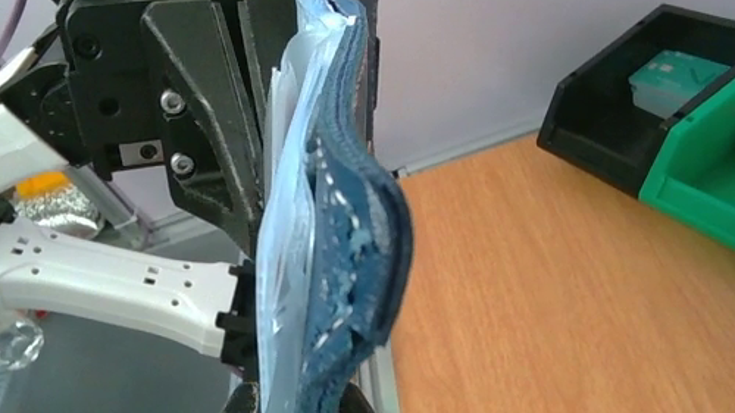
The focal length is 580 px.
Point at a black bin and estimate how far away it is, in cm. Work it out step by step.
Pixel: (596, 128)
Edge pixels: (575, 165), (709, 15)
Span in pixels = √((709 − 575)² + (165 − 15)²) = 201 px
Real span ≈ 19.1 cm
Depth = focal length × real span / span in pixels = 580 × 19.1 / 201 = 55.1 cm
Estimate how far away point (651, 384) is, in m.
0.427
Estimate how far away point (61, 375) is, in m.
0.714
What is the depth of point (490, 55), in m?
0.656
